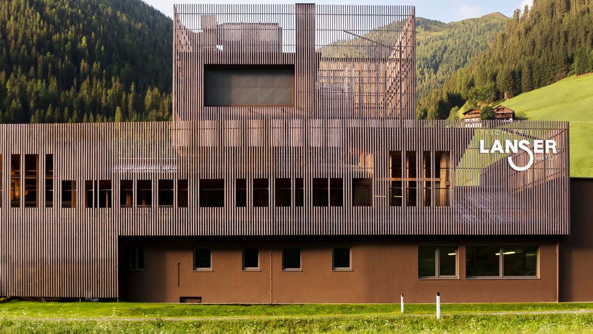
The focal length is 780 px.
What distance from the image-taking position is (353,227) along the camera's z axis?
3620 cm

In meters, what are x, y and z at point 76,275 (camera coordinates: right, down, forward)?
(-10.09, 4.98, 37.48)

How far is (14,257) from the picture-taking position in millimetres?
37983

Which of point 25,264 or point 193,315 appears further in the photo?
point 25,264

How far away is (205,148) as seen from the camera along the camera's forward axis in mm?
37139

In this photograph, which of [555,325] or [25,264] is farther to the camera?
[25,264]

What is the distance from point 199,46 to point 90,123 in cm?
676

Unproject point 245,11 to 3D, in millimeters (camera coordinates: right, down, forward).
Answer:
(-2622, -7975, 40206)

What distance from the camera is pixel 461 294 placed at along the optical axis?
1425 inches

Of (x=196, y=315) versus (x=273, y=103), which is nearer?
(x=196, y=315)

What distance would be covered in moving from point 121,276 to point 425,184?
48.6 ft

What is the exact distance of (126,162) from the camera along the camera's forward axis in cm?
3759

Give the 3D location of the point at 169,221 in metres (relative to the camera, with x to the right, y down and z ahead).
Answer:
(-5.85, 2.48, 37.14)

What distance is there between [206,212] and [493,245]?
13544 mm

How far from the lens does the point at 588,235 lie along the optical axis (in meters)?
36.2

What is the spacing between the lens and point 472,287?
119 feet

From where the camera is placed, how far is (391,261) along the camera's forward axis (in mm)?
36398

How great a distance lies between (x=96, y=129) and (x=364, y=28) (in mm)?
14152

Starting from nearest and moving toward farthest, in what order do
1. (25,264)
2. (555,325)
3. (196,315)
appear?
(555,325) → (196,315) → (25,264)

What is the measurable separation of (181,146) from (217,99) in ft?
13.3

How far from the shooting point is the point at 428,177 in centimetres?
3627

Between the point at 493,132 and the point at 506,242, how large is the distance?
17.3 ft

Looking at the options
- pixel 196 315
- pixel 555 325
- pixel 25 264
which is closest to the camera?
pixel 555 325
